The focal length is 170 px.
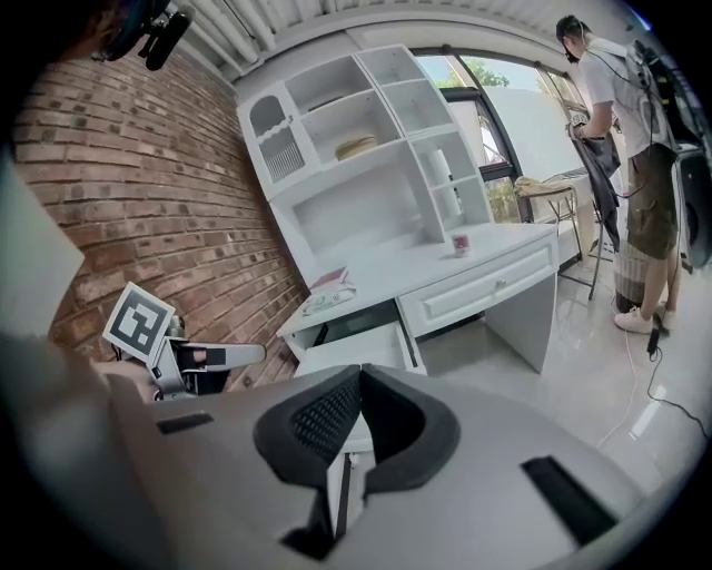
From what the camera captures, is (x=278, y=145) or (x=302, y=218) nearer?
(x=278, y=145)

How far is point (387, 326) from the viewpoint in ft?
1.706

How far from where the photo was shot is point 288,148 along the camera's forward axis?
24.83 inches

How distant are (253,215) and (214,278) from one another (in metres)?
0.462

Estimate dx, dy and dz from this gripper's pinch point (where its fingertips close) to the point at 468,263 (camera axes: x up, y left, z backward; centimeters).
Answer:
(10.7, -29.5, -29.3)

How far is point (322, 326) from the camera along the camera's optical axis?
78.7 centimetres

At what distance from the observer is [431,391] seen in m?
0.067

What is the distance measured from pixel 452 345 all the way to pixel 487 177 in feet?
4.888

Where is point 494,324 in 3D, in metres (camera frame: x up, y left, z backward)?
(-0.287, -0.947, -0.985)

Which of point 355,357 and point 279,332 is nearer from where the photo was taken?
point 279,332

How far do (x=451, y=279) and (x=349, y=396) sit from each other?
0.418m

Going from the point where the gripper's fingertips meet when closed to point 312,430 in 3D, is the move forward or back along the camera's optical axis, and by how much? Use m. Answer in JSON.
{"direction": "back", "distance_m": 0.046}

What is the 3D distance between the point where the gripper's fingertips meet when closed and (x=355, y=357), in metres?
0.487

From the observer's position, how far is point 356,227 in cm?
101.6

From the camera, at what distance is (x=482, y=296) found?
0.430m

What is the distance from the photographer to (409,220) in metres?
1.004

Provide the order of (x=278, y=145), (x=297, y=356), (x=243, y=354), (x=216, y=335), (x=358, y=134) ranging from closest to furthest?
(x=243, y=354) < (x=216, y=335) < (x=297, y=356) < (x=278, y=145) < (x=358, y=134)

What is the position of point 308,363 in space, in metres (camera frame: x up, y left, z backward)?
(-0.264, 0.169, -0.516)

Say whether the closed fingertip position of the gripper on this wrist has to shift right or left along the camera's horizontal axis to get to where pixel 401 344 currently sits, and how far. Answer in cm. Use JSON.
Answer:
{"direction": "right", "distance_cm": 11.3}

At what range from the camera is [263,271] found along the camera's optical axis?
0.716m

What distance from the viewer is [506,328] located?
0.844 meters

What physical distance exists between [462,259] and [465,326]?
0.985 meters

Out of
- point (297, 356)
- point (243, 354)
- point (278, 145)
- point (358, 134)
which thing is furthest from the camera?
point (358, 134)

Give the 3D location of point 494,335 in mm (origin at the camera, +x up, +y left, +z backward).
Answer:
(-361, -937, -964)

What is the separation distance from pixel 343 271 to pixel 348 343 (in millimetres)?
431

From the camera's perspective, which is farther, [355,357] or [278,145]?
[278,145]

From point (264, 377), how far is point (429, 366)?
94.8 centimetres
